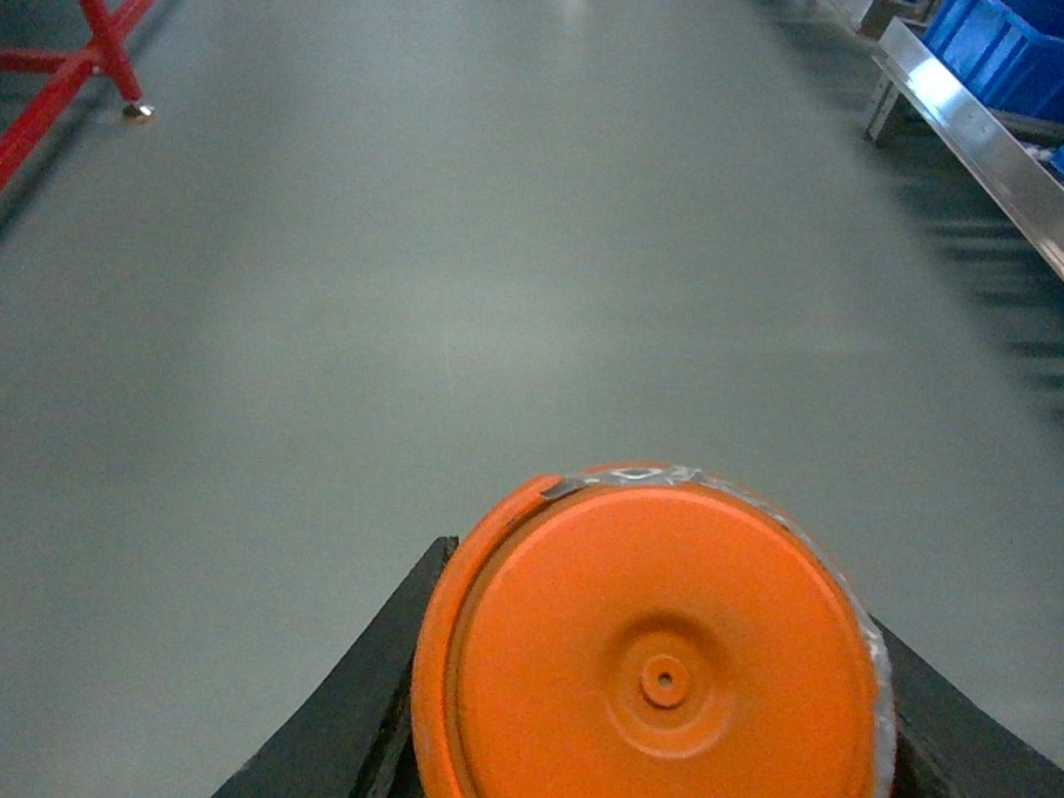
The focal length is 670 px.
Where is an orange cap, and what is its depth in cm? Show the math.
Position in the image: (637, 632)
Endpoints: (421, 631), (876, 631)
Apparent span = 876 - 421 = 455 px
Real span ≈ 4.5 cm
Depth = focal length × real span / apparent span = 670 × 4.5 / 455 = 6.6 cm
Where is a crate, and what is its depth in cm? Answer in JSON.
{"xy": [1003, 50], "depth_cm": 145.3}
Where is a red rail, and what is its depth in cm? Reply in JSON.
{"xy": [102, 57], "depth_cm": 172.6}
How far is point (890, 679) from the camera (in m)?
0.07
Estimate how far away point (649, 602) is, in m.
0.07
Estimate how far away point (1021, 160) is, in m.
1.39
